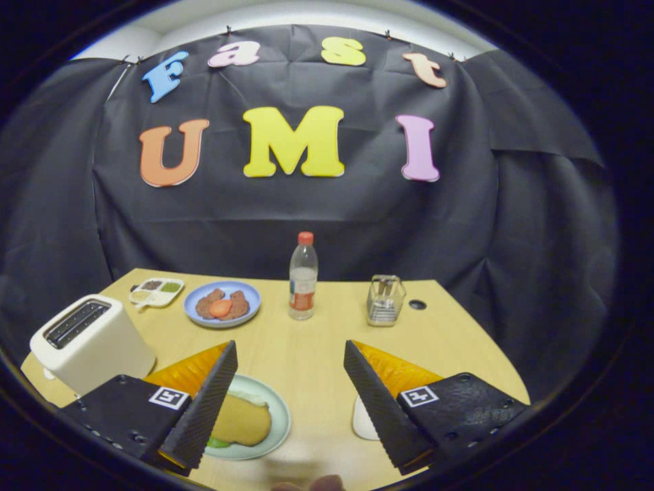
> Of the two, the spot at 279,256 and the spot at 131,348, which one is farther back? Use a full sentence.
Between the spot at 279,256 and the spot at 131,348, the object deeper in the scene is the spot at 279,256.
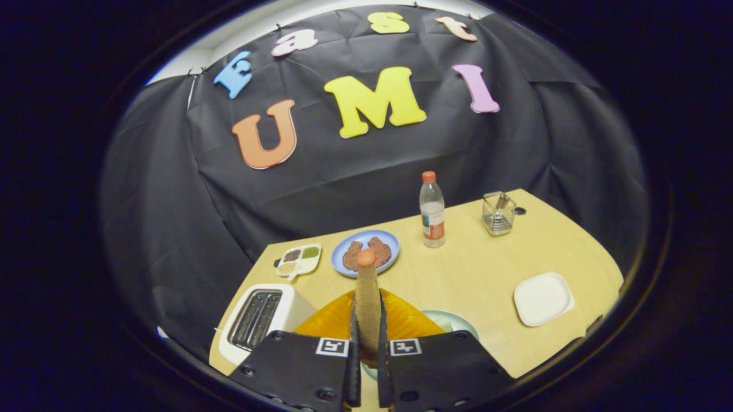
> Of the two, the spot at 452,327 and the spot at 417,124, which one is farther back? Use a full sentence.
Between the spot at 452,327 and the spot at 417,124, the object deeper in the scene is the spot at 417,124.
